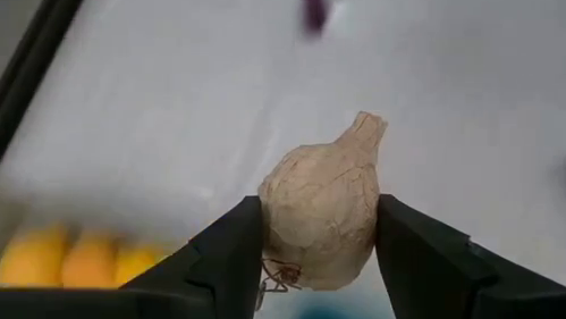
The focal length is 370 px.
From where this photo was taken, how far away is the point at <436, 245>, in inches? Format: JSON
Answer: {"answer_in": 2.9}
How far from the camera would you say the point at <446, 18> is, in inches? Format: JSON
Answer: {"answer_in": 13.2}
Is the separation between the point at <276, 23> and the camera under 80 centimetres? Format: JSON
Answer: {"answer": true}
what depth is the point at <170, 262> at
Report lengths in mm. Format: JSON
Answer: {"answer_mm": 67}
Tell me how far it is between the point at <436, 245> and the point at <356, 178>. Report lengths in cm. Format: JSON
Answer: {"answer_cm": 3.3}
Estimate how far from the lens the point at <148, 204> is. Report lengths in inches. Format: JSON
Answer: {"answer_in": 12.3}
